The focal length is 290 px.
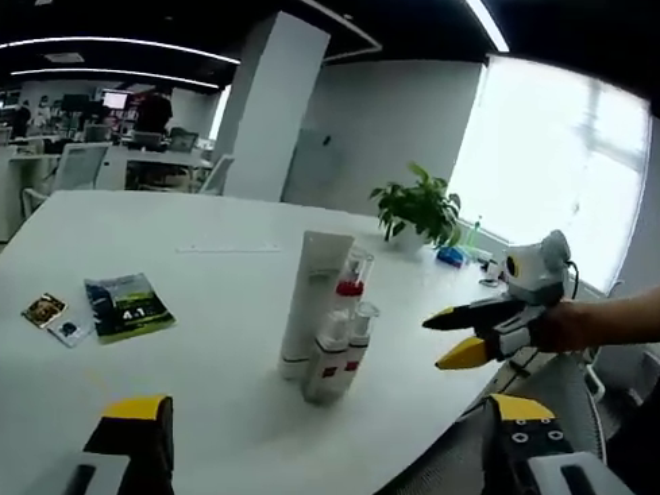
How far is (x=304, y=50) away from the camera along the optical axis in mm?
2660

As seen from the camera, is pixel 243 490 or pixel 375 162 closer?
pixel 243 490

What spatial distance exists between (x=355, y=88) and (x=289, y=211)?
2.904 metres

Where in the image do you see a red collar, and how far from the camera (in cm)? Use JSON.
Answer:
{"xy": [351, 287], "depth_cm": 32.6}

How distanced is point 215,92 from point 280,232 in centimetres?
634.7

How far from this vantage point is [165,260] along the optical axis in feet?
1.674

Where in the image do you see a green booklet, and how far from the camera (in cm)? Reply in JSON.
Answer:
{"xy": [127, 306], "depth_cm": 33.7}

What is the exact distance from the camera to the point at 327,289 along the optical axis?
0.300m

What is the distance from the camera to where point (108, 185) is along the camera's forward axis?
68.42 inches

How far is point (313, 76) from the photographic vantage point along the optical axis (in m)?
2.871

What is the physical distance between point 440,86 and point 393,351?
298.6 cm

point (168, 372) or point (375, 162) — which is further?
point (375, 162)

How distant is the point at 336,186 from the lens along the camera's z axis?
355.4 cm

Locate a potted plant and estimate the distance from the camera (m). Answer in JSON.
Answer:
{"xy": [420, 207], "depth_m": 1.070}

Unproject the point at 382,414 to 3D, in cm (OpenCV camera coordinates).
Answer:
(6.6, 20.6, 30.6)

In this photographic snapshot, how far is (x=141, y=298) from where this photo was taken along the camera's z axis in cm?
36.6

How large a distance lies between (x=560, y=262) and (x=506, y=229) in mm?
2305

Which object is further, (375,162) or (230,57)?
(230,57)

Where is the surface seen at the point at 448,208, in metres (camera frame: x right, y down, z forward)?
(0.479, -0.165, 1.082)

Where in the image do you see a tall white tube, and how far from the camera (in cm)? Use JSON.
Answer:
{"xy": [317, 292], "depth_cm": 29.5}

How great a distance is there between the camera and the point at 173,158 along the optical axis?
231.7 cm

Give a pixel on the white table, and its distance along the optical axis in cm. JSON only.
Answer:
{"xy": [204, 250], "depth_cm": 61.5}
